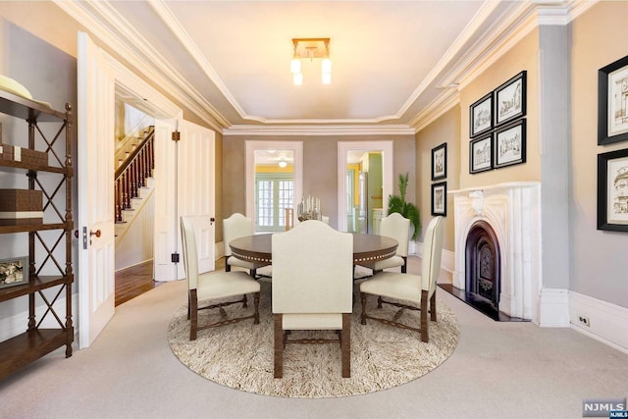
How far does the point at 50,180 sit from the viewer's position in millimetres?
2168

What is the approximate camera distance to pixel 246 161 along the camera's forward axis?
595 cm

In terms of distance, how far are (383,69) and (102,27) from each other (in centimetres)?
284

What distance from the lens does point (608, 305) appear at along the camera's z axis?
6.84ft

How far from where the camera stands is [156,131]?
4.01 m

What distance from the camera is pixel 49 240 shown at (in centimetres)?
217

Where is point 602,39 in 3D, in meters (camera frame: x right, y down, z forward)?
(2.10, -1.23, 2.12)

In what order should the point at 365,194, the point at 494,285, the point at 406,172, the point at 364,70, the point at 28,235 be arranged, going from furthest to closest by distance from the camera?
the point at 365,194 → the point at 406,172 → the point at 364,70 → the point at 494,285 → the point at 28,235

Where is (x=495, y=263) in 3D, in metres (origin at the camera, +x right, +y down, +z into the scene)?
(1.80, 0.54, 2.89)

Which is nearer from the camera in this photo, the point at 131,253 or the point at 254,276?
the point at 254,276

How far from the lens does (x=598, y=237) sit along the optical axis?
2.17 metres

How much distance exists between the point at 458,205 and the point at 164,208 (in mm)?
3838

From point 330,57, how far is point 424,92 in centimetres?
171

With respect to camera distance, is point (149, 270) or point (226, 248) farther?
point (149, 270)

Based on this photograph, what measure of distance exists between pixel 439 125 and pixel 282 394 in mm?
4667

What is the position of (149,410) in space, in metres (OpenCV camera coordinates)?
(-0.82, 1.01, 1.46)

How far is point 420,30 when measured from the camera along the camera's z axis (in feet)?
8.96

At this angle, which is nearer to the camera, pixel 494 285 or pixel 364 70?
pixel 494 285

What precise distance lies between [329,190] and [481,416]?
15.8 ft

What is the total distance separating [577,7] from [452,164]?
7.66 ft

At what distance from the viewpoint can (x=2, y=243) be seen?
1.88 m

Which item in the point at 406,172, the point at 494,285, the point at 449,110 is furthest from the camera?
the point at 406,172

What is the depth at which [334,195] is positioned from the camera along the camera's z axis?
598 cm
